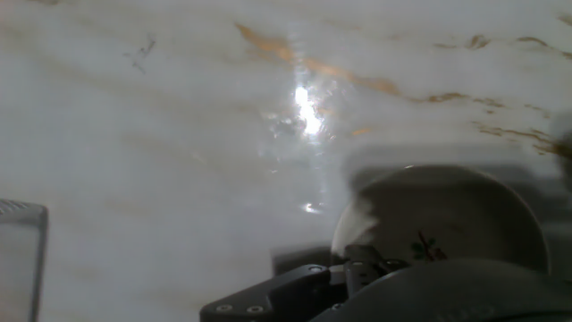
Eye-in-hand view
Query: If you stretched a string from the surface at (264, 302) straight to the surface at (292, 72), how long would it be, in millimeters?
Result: ~145 mm
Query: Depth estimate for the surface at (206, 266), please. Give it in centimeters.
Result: ~23.5 cm
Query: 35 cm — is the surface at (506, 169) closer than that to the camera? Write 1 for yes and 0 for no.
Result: 1
